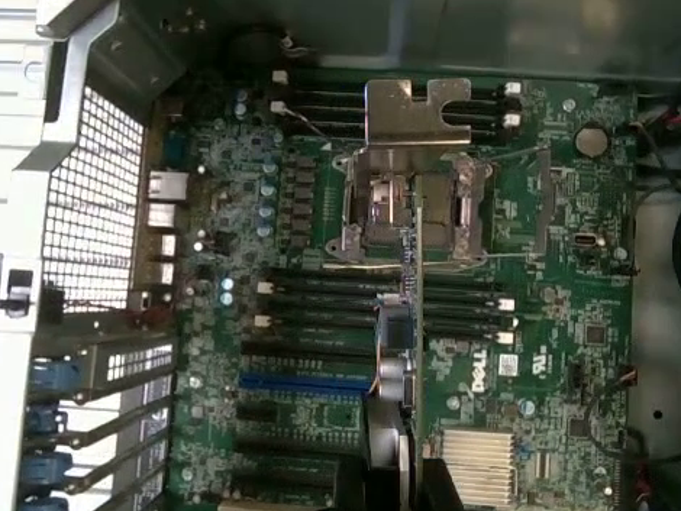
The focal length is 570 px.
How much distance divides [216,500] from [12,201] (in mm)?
228

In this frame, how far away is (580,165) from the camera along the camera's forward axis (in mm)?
364

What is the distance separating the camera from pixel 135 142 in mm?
332

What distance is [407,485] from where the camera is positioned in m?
0.120

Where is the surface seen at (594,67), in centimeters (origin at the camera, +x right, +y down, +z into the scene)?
(15.7, -11.6, 34.8)

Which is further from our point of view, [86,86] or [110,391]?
[110,391]

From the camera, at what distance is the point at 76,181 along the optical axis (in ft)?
0.848

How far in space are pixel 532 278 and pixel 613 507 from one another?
14.8 cm

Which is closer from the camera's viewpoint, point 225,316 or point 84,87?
point 84,87

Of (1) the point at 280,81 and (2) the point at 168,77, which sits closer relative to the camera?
(2) the point at 168,77

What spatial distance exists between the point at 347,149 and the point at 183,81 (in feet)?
0.392

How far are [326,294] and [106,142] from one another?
0.156 metres

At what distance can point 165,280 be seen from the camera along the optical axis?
36.3cm

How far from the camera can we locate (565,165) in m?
0.364

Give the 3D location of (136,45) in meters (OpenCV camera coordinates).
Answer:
(-0.100, -0.103, 0.279)

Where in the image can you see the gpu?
[416, 280]

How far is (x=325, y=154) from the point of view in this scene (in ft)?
1.228

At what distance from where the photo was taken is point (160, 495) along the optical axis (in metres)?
0.360
